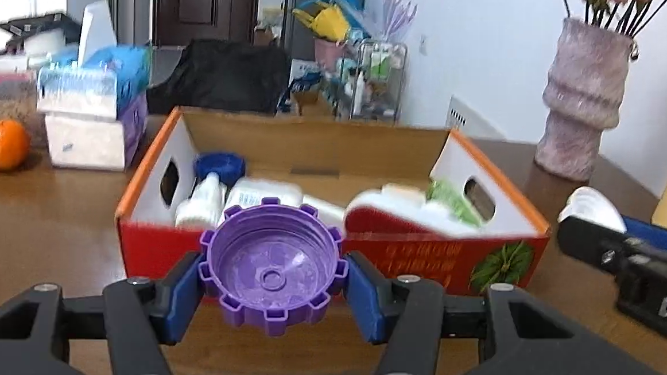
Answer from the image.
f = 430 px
Query: How wide does the hand have to open to take the purple toothed cap?
Result: For the purple toothed cap, the width is 4.8 cm.
Query: Find the depth of the purple toothed cap.
Result: The purple toothed cap sits 15.8 cm from the camera.
